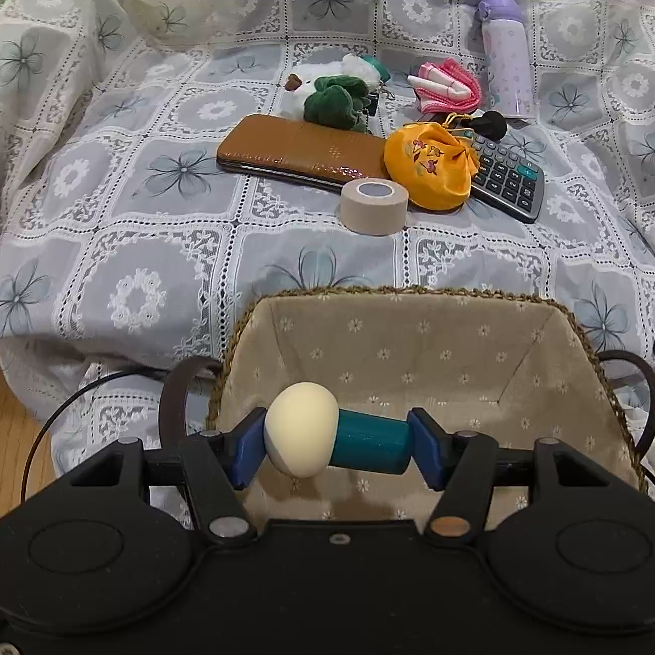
To sit at the horizontal centre of the frame, the orange pouch should move left.
toward the sponge applicator, the camera-relative depth direction for the orange pouch: closer
The sponge applicator is the target; the vertical direction the orange pouch needs to travel in the image is down.
